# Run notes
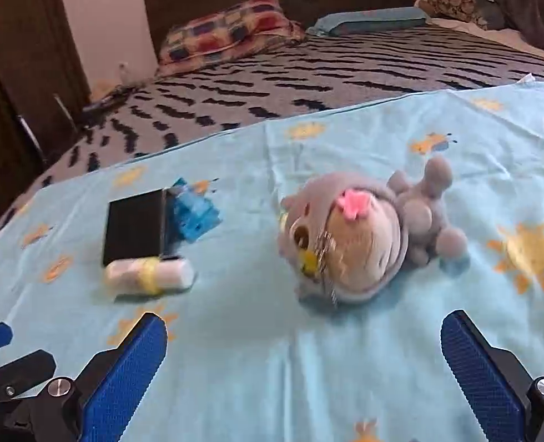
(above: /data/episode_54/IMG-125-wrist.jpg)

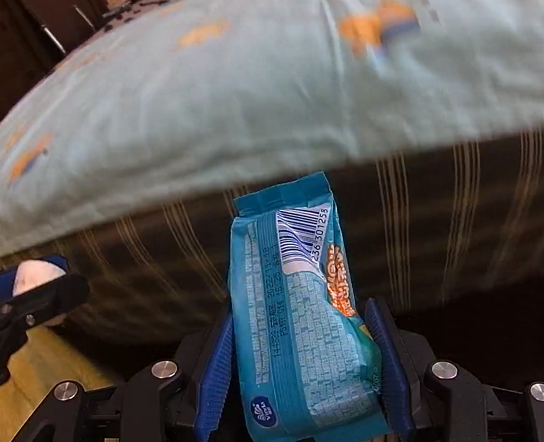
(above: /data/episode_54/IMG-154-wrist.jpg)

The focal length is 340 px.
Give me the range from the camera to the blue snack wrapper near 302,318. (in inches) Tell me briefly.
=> Its depth is about 4 in.
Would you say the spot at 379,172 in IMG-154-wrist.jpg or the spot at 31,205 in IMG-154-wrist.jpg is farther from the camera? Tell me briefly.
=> Looks like the spot at 31,205 in IMG-154-wrist.jpg.
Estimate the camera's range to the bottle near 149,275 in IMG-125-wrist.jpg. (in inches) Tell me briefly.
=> Estimated at 10 in.
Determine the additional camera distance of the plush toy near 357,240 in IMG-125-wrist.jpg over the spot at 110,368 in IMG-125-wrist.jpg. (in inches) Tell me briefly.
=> Around 4 in deeper.
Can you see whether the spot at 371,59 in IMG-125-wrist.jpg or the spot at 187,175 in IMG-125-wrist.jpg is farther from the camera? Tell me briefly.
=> Looks like the spot at 371,59 in IMG-125-wrist.jpg.
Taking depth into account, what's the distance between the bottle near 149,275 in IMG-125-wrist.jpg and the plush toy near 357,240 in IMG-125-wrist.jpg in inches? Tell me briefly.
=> It's about 7 in.
